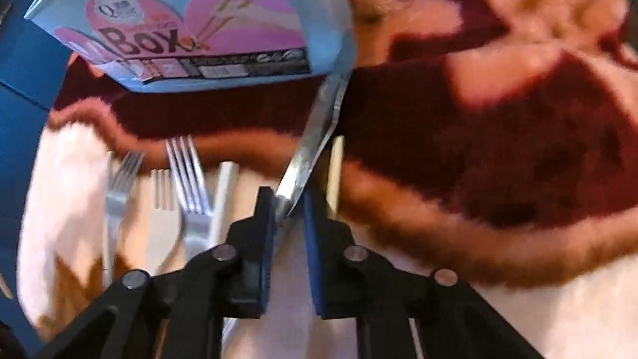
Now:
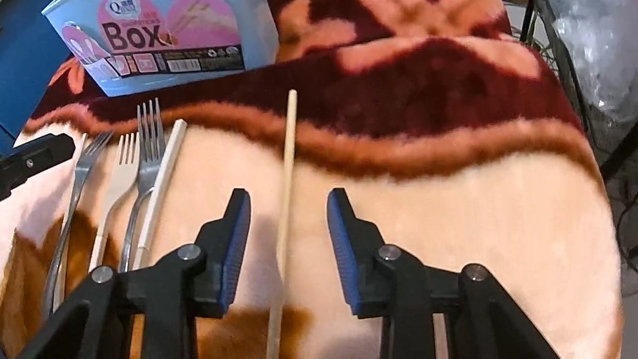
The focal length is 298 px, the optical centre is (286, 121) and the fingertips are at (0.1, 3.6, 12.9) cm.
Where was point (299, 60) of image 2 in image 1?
[394, 68]
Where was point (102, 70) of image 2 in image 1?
[117, 70]
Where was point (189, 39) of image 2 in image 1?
[227, 43]
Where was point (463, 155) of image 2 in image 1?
[583, 257]
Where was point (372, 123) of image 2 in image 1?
[496, 200]
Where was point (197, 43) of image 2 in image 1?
[240, 48]
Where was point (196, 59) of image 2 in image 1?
[240, 64]
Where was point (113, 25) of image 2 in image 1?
[113, 31]
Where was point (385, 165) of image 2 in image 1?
[504, 270]
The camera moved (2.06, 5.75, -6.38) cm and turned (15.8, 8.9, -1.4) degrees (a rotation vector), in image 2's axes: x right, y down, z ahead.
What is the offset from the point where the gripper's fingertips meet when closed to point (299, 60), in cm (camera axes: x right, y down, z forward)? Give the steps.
Same point in image 1: (394, 68)
Lens distortion: small
Without the rotation = (394, 68) rotated by (-15.8, -8.9, 1.4) degrees = (343, 153)
Disparity in y = 153 - 60 = 93 px
Pixels from centre = 153 - 121 = 32 px
Depth = (focal length * move down - pixels from centre * move ahead) / disparity = (298 * 5.75 - 32 * (-6.38)) / 93 = (1713.5 - (-204.16)) / 93 = 1917.66 / 93 = 20.6 cm
Right of the camera = (x - centre x) * depth / focal length = (299 - 286) * 20.6 / 298 = 0.9 cm
Down from the camera = (y - centre y) * depth / focal length = (60 - 121) * 20.6 / 298 = -4.2 cm
From the fingertips = (right, down, depth) - fingertips = (0.9, -4.2, 20.6) - (0.1, 3.6, 12.9) = (0.8, -7.8, 7.7) cm
Would closing now pinch that exact spot? no
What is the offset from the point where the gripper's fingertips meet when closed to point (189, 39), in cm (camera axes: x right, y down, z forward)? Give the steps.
Same point in image 1: (227, 43)
Lens distortion: small
Without the rotation = (227, 43) rotated by (-15.8, -8.9, 1.4) degrees = (181, 124)
Disparity in y = 124 - 39 = 85 px
Pixels from centre = 124 - 121 = 3 px
Depth = (focal length * move down - pixels from centre * move ahead) / disparity = (298 * 5.75 - 3 * (-6.38)) / 85 = (1713.5 - (-19.14)) / 85 = 1732.64 / 85 = 20.4 cm
Right of the camera: about -7.1 cm
Down from the camera: about -6.1 cm
From the fingertips = (right, down, depth) - fingertips = (-7.1, -6.1, 20.4) - (0.1, 3.6, 12.9) = (-7.2, -9.7, 7.5) cm
Would closing now pinch that exact spot? no
